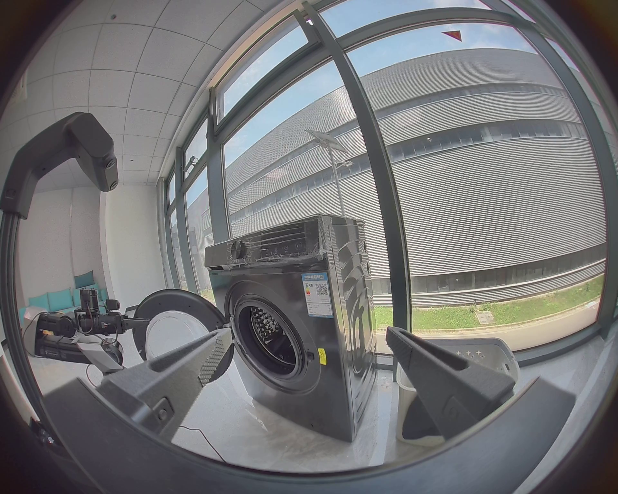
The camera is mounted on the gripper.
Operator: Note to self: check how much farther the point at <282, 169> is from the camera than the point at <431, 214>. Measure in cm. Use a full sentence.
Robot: Taking the point at <431, 214> as the reference, the point at <282, 169> is farther away by 47.0 cm.
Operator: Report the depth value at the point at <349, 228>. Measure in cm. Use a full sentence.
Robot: Along the camera's viewing axis, the point at <349, 228> is 50.4 cm out.
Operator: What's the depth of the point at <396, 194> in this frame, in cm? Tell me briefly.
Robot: The camera depth at the point at <396, 194> is 63.0 cm.
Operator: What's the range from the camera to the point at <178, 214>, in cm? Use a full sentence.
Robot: The z-distance from the camera to the point at <178, 214> is 259.4 cm.
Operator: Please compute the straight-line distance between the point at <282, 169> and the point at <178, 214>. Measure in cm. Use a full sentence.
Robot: The Euclidean distance from the point at <282, 169> to the point at <178, 214> measures 265.2 cm.
